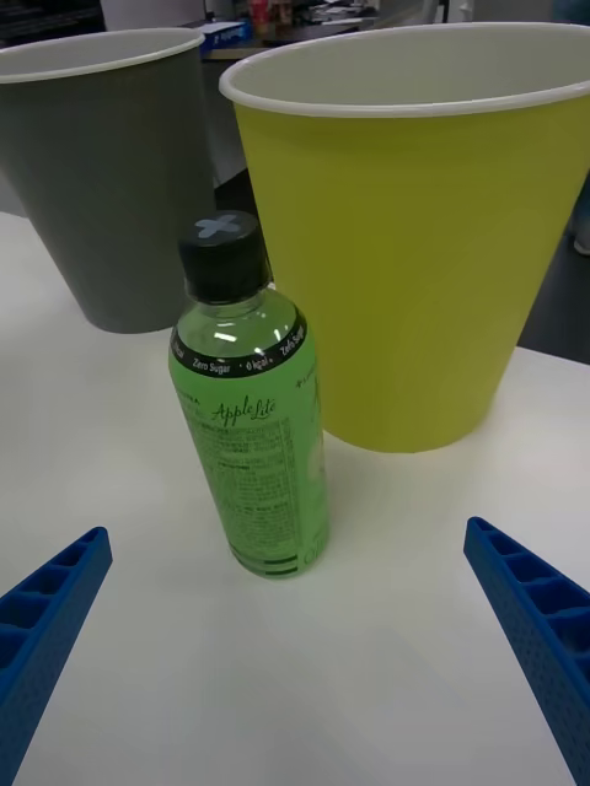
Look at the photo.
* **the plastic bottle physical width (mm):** 58
